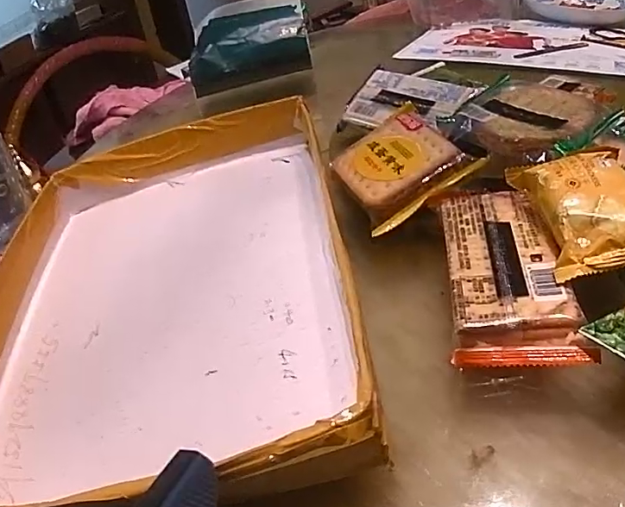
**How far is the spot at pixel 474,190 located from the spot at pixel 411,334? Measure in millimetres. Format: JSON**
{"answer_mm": 90}

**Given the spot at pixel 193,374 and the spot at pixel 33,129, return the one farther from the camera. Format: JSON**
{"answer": "spot at pixel 33,129"}

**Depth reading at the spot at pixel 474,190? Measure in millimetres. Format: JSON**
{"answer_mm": 293}

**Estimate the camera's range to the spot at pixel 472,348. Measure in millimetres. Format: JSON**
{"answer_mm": 214}

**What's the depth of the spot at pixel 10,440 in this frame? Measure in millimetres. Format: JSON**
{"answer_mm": 244}

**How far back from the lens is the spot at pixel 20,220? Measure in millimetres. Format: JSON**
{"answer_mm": 510}

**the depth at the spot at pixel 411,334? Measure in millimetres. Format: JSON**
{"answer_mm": 282}

